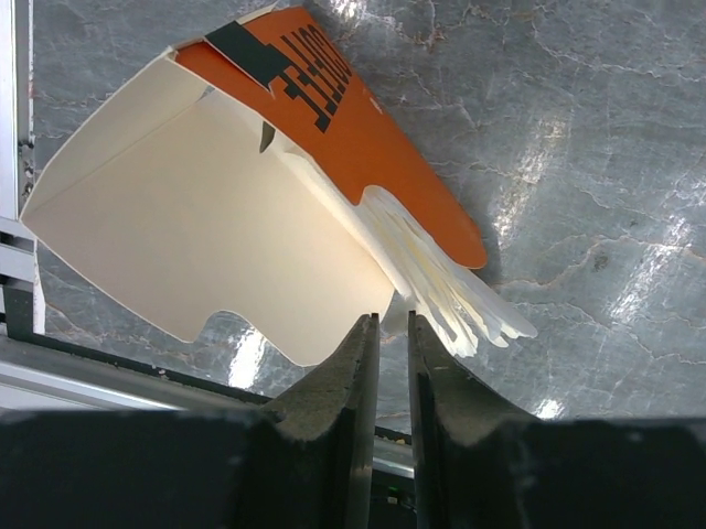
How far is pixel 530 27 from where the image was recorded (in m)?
0.19

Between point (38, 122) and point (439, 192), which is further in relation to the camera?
point (38, 122)

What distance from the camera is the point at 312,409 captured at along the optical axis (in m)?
0.08

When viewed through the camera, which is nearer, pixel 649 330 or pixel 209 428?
pixel 209 428

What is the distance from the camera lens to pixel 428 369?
0.10 meters

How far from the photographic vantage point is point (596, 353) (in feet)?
0.89

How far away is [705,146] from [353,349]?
205 millimetres

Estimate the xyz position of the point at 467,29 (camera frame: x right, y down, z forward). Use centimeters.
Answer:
(4.8, -9.8, 19.4)

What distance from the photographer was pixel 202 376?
0.993 ft

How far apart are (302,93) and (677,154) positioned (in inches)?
7.35

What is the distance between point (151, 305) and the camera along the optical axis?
0.13 metres

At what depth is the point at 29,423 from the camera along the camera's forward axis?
35 millimetres

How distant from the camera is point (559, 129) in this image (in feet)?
0.69

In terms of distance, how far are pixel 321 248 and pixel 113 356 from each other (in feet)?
0.59

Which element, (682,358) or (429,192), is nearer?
(429,192)

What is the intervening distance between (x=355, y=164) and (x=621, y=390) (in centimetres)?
25.2

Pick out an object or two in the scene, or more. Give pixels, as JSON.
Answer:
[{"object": "orange card pack", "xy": [364, 122]}]

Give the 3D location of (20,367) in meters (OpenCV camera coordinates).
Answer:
(-0.203, 0.064, 0.311)
